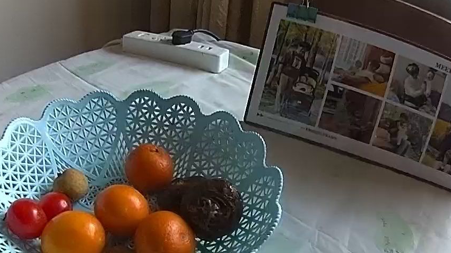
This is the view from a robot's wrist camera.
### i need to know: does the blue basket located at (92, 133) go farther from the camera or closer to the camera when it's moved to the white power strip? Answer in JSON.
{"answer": "farther"}

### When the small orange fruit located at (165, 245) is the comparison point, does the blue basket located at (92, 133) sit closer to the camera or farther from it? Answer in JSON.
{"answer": "farther"}

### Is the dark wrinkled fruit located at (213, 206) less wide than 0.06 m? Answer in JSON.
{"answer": true}

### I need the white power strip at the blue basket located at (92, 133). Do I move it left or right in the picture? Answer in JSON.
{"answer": "left"}

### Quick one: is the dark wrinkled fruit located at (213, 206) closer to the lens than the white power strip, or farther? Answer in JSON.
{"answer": "closer"}

